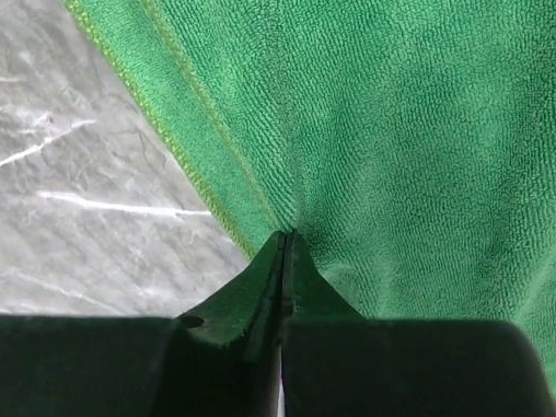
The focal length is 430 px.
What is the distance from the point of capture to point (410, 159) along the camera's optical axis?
0.442ft

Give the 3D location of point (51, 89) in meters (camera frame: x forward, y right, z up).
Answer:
(0.145, -0.075, 0.040)

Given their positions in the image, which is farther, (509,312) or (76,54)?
(509,312)

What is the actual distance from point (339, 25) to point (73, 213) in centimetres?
13.2

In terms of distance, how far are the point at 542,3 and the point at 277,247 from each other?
95 mm

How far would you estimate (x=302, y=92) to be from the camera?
0.13 m

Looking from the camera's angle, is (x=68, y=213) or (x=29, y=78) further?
(x=68, y=213)

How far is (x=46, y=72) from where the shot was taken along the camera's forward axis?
142mm

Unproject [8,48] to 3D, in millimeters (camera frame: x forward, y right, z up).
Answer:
(138, -86, 51)

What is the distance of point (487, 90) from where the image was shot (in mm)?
118

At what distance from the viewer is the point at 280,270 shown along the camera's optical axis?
110mm

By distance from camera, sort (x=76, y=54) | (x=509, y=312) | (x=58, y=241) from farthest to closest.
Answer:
(x=58, y=241), (x=509, y=312), (x=76, y=54)

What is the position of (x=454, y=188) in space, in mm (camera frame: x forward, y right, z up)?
(140, 59, 7)

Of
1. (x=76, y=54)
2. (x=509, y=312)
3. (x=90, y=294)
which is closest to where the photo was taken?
(x=76, y=54)

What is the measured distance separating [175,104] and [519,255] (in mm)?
129

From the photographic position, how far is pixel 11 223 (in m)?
0.19

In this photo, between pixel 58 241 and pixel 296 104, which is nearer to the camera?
pixel 296 104

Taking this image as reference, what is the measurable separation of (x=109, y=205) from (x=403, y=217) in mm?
114

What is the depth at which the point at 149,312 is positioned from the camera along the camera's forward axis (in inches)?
8.52

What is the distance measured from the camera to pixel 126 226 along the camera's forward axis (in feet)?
0.59

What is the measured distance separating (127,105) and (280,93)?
0.175 ft

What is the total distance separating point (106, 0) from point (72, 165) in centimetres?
6.8

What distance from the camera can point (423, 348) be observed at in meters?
0.03
